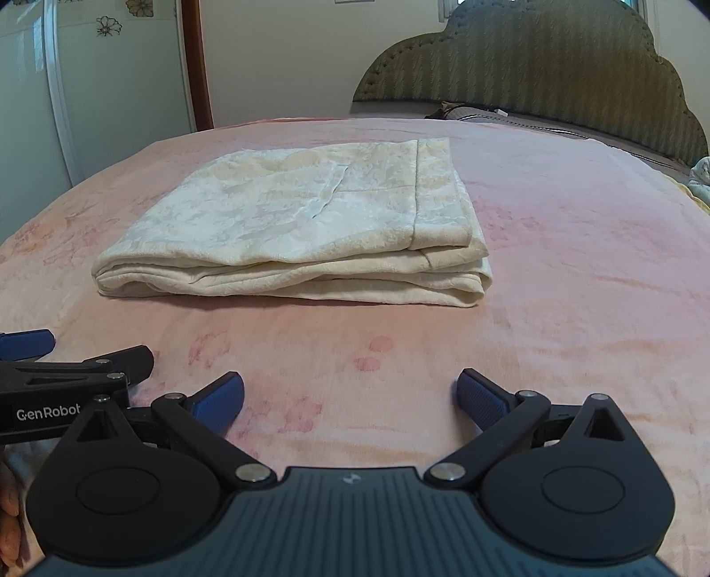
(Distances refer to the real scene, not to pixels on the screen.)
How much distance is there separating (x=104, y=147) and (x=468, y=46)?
146.6cm

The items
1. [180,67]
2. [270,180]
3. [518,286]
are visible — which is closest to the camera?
[518,286]

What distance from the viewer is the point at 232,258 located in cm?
17.8

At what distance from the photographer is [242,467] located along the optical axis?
59mm

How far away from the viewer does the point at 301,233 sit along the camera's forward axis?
0.628 feet

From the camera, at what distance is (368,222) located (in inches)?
7.79

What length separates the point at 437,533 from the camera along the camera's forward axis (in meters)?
0.043

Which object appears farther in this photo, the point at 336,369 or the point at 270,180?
the point at 270,180

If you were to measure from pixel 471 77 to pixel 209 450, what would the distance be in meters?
1.544

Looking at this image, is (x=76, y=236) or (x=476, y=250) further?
(x=76, y=236)

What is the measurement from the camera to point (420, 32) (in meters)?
1.055

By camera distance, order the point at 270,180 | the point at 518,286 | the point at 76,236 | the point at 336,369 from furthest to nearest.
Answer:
the point at 76,236
the point at 270,180
the point at 518,286
the point at 336,369

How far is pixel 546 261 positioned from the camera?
0.225 meters

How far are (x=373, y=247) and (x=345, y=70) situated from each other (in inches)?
56.39

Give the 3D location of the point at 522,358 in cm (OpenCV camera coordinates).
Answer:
(8.5, 2.9, 15.3)

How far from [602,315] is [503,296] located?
7.3 centimetres

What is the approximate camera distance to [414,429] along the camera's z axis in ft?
0.416

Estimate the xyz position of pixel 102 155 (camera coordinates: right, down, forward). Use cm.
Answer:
(-86.8, -50.0, 80.8)

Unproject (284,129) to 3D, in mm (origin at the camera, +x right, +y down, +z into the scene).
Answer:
(-157, -378, 653)

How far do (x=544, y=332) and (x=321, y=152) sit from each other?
0.263 metres

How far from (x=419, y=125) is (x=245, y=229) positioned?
61.0 cm

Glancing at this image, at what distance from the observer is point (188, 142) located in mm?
672

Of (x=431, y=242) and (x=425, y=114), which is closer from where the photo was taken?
(x=431, y=242)
